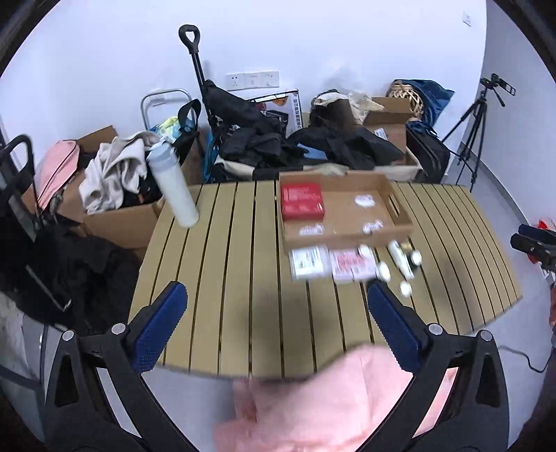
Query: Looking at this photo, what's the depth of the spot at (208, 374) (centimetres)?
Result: 30.5 centimeters
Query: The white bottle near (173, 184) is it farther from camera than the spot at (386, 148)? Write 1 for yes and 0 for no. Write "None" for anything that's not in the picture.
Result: 0
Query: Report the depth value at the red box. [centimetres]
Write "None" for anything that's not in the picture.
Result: 52.3 centimeters
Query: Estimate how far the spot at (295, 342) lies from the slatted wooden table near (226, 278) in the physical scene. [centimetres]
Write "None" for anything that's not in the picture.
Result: 19.6 centimeters
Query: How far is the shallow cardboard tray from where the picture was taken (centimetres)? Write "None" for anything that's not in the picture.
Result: 48.5 centimeters
